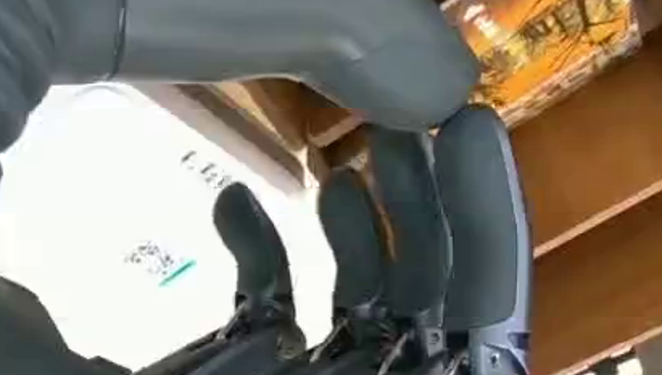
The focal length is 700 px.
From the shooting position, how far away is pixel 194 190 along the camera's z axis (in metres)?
0.278

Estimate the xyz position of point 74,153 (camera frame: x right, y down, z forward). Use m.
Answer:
(-0.086, -0.010, 0.265)

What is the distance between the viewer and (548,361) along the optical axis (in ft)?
0.590

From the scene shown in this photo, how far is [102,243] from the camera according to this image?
29.6cm

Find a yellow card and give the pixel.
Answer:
[542,0]

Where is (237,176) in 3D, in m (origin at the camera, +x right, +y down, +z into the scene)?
(-0.033, -0.003, 0.275)

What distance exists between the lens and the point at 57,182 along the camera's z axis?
275 mm

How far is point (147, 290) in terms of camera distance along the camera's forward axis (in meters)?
0.317

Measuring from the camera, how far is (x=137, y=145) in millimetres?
263

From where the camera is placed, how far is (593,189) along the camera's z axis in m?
0.170

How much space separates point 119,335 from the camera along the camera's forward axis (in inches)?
13.74

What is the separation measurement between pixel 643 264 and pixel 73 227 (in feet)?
0.701
